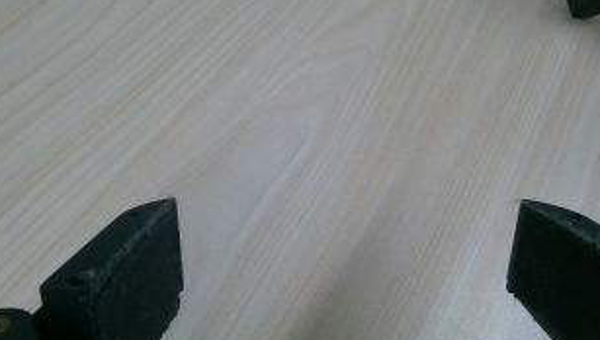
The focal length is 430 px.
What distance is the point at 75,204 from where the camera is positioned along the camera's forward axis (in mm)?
182

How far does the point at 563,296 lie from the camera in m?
0.077

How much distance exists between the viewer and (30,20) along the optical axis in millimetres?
237

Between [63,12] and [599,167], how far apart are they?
290mm

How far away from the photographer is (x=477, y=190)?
0.190 meters

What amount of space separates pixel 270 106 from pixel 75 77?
0.100 metres

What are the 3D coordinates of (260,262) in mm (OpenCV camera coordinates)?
(-16, 38, 171)

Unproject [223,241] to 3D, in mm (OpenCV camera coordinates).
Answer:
(-31, 30, 175)

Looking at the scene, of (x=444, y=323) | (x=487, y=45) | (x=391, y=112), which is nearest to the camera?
(x=444, y=323)

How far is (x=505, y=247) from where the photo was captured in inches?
6.96

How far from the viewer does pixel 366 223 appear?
0.593 ft

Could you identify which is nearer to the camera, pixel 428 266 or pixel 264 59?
pixel 428 266

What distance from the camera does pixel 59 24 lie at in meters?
0.237

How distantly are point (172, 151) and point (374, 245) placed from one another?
0.100 m

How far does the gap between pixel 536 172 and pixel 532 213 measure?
12.7 centimetres

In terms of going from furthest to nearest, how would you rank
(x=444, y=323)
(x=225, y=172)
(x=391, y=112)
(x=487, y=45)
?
(x=487, y=45) → (x=391, y=112) → (x=225, y=172) → (x=444, y=323)

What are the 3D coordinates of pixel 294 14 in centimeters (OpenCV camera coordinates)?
(-0.3, -8.8, 24.6)

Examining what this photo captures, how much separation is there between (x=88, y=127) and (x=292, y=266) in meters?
0.117

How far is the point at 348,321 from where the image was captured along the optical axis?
0.160m

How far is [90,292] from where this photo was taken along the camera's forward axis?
0.062 meters

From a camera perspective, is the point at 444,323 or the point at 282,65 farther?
the point at 282,65

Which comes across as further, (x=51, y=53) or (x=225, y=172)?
(x=51, y=53)

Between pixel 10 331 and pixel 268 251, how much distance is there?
11.7 cm
